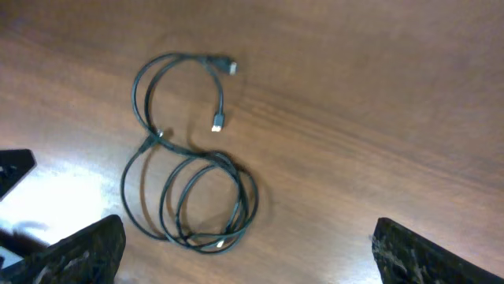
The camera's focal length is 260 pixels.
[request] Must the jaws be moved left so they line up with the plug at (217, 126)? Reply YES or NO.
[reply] YES
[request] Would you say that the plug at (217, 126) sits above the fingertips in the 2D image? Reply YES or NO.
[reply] YES
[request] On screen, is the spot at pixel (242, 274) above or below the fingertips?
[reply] below
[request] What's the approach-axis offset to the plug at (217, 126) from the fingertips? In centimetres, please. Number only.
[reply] 27.8
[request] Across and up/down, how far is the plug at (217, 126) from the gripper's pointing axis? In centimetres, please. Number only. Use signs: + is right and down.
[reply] (-4.9, 6.6)
